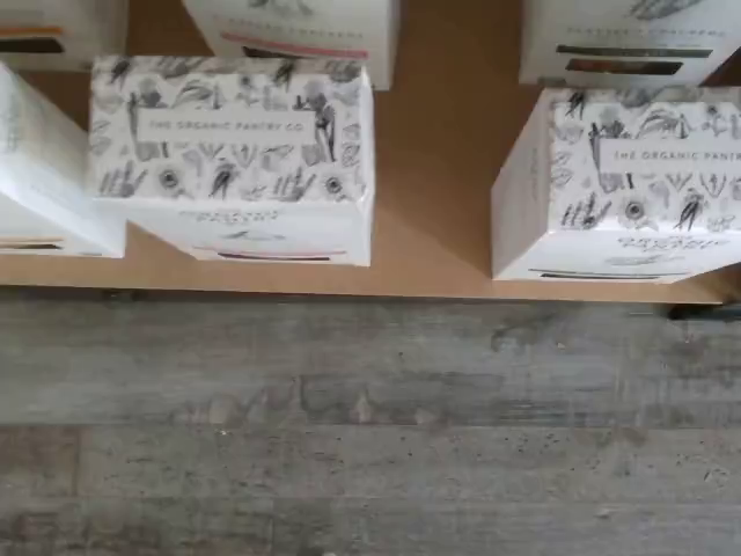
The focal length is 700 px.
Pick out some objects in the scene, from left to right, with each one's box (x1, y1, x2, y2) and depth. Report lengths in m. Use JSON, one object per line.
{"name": "white patterned box", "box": [0, 64, 125, 257], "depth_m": 0.367}
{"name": "white patterned box", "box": [88, 57, 375, 266], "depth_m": 0.301}
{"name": "white patterned box", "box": [184, 0, 401, 90], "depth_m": 0.406}
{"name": "white patterned box", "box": [492, 88, 741, 283], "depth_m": 0.296}
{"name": "white patterned box", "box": [520, 0, 741, 88], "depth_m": 0.427}

